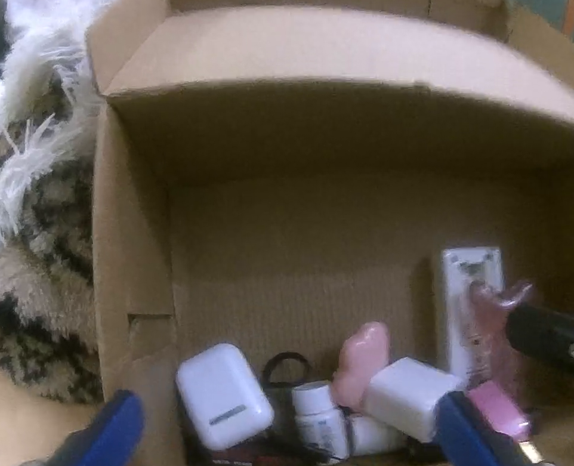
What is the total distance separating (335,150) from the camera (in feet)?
0.637

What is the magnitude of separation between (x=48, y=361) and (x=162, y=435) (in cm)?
10.6

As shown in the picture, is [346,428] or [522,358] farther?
[522,358]

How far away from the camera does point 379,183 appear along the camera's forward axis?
0.236m

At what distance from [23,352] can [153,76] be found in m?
0.191

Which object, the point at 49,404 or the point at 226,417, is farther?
the point at 49,404

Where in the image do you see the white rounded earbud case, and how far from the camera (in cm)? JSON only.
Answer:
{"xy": [223, 395], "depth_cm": 17.7}

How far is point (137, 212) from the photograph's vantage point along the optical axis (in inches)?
6.13

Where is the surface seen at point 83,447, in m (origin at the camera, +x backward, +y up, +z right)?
(-0.070, -0.052, -0.052)

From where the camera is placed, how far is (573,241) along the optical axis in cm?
20.6

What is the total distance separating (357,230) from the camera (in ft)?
0.749

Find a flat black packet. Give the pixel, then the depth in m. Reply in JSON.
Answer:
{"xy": [249, 462], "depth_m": 0.170}

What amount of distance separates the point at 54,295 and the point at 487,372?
0.845 feet

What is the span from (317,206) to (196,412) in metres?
0.140

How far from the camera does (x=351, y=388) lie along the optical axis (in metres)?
0.185

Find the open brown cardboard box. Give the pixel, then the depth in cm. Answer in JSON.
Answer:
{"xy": [126, 251], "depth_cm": 13.8}

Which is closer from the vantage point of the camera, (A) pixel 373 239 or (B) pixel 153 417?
(B) pixel 153 417

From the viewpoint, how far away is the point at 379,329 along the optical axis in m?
0.193

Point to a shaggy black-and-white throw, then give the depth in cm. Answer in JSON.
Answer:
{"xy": [14, 238], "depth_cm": 17.3}

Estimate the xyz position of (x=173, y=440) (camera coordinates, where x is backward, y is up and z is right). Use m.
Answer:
(-0.163, -0.106, -0.060)

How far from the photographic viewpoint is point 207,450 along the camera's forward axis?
17.7 centimetres
